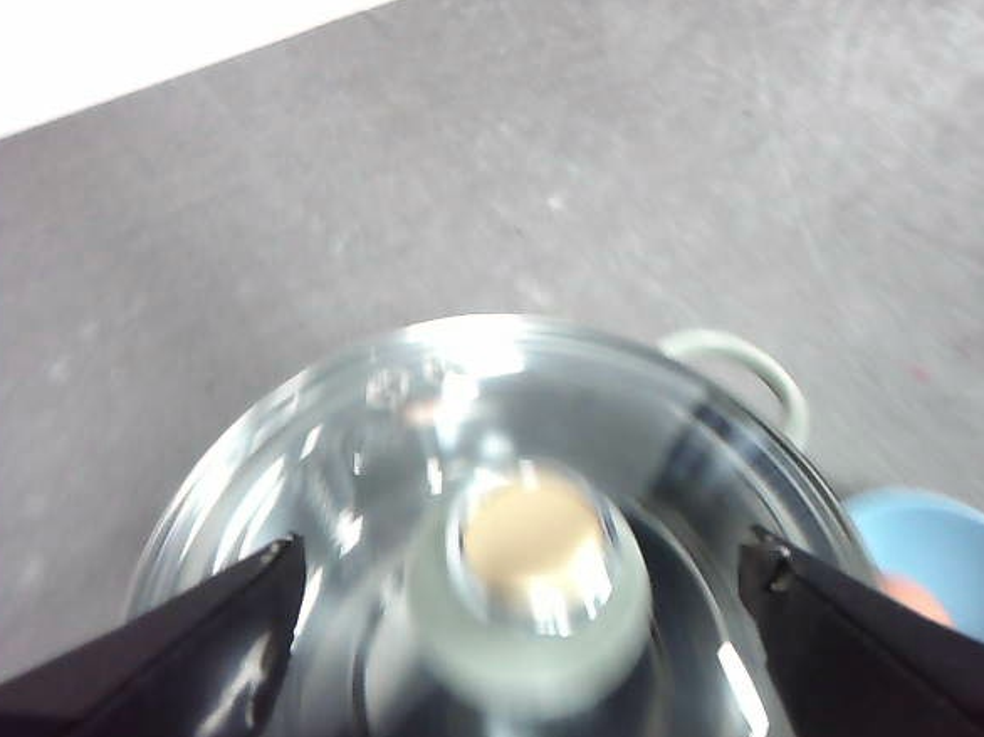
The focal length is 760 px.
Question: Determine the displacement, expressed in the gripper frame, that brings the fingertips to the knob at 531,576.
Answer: right by 0.1 centimeters, down by 4.0 centimeters, forward by 5.4 centimeters

